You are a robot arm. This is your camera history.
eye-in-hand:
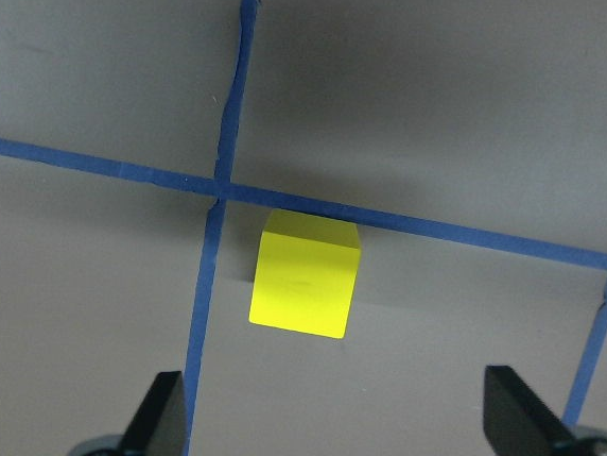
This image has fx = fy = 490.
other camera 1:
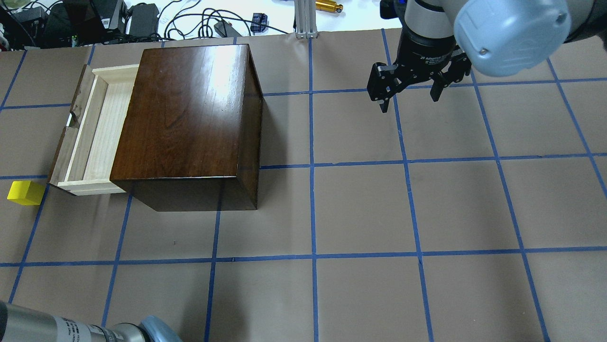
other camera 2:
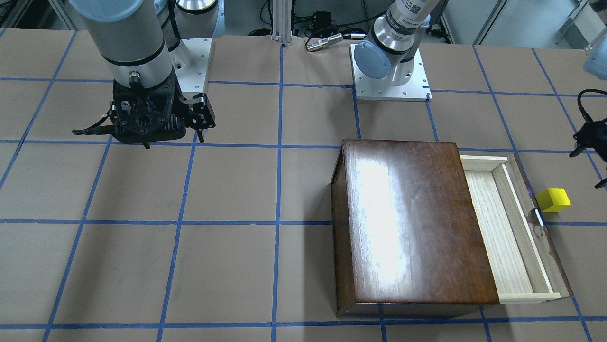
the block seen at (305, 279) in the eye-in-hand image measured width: 48 millimetres
